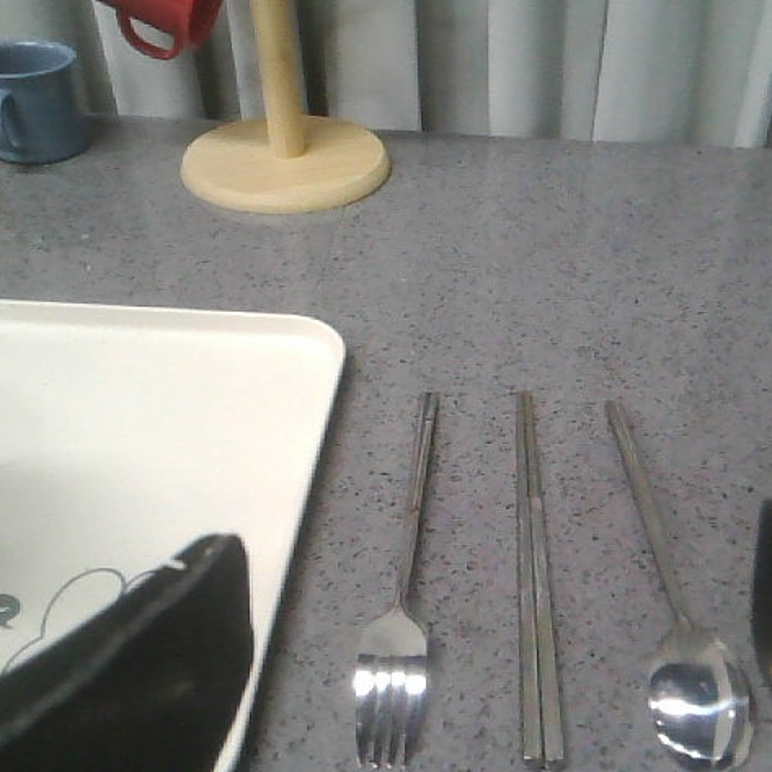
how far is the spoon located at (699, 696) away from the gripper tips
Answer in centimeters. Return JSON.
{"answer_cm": 20.3}
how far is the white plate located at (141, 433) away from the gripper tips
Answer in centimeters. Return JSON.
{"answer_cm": 30.8}
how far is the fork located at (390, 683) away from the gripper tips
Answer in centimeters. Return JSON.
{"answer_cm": 18.8}
